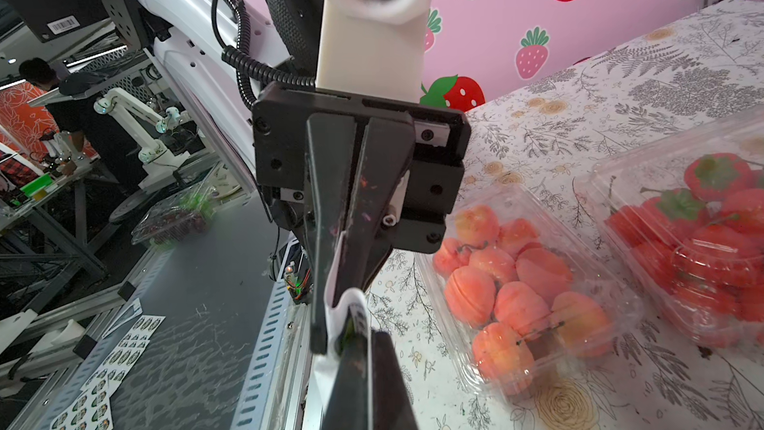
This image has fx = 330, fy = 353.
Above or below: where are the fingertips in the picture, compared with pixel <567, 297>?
Below.
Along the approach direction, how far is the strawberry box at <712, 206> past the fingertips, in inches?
5.9
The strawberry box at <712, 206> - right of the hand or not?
Yep.
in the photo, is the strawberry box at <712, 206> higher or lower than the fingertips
Higher.
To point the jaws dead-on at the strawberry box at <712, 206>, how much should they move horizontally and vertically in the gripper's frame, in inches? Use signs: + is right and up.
10.4, -1.9
